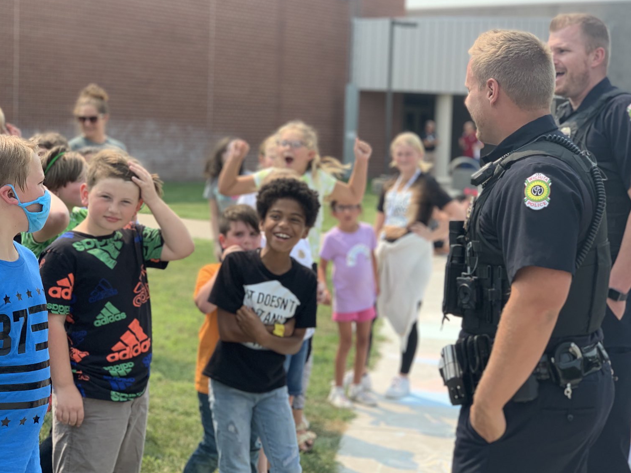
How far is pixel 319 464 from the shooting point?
17.0 ft

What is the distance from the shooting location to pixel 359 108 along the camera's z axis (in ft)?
115

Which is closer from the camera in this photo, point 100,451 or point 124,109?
point 100,451

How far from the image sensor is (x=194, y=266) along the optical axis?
12.4 m

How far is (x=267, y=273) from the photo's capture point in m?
3.83

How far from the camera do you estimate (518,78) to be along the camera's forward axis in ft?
9.21

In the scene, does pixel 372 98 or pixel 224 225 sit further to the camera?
pixel 372 98

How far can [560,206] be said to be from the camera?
258cm

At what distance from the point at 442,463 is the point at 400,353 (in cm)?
276

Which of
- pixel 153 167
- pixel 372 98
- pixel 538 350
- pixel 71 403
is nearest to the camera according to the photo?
pixel 538 350

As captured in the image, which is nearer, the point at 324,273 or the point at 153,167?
the point at 324,273

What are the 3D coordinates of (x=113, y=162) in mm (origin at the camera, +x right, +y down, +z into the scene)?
(-818, -300, 3356)

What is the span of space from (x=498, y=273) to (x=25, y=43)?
79.4 ft

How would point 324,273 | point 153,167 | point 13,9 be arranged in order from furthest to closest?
point 153,167 > point 13,9 > point 324,273

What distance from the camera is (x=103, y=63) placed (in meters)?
26.6

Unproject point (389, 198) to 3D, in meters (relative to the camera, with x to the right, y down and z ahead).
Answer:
(0.62, -0.32, 6.99)

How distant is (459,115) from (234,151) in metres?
38.5

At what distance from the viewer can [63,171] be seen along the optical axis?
397 cm

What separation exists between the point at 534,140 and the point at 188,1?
27.4 m

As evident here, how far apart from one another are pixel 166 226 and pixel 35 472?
1154 mm

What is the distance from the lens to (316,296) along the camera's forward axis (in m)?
3.93

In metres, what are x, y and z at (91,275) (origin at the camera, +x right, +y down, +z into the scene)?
(-0.88, 0.15, 3.27)

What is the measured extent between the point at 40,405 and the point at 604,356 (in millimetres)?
1882
